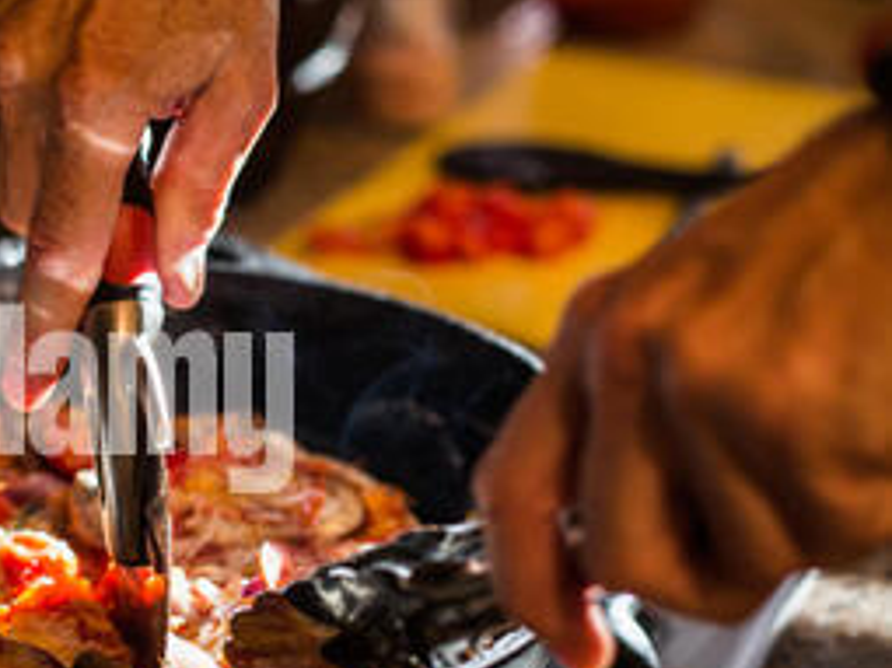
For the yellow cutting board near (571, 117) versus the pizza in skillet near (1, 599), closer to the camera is the pizza in skillet.
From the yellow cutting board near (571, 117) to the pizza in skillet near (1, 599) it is 57.6 cm.
